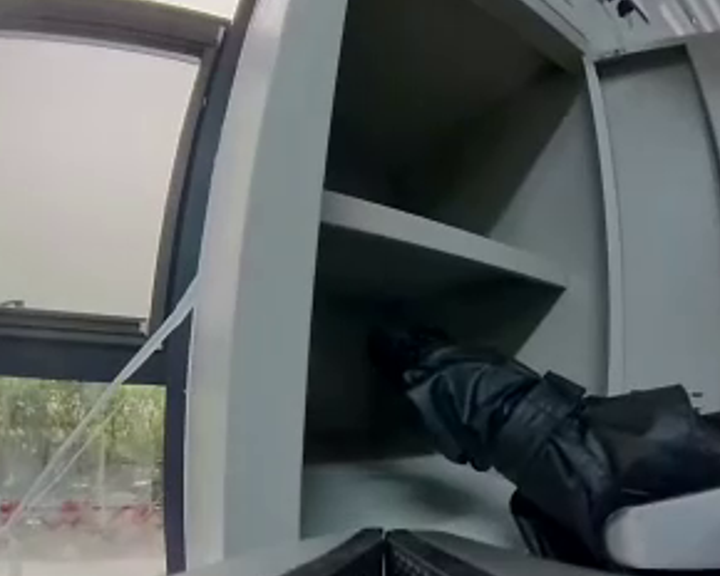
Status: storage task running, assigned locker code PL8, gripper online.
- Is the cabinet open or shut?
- The cabinet is open.
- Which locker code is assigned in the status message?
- PL8
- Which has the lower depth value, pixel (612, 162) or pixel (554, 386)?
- I'd say pixel (554, 386).
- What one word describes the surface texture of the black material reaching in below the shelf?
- Wrinkled
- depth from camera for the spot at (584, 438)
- I'd say 143mm.
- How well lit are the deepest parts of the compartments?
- Dark and shadowy
